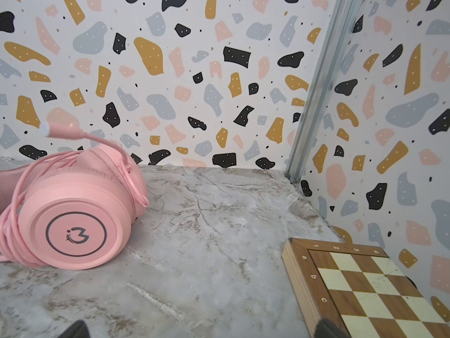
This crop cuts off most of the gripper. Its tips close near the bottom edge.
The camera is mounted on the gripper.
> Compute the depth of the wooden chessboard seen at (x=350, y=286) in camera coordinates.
0.235 m.
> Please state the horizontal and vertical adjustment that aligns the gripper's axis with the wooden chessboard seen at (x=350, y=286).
0.153 m to the right; 0.093 m down.
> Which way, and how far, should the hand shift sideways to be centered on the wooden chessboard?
0.153 m to the right.
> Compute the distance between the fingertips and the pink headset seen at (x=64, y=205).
0.168 m.
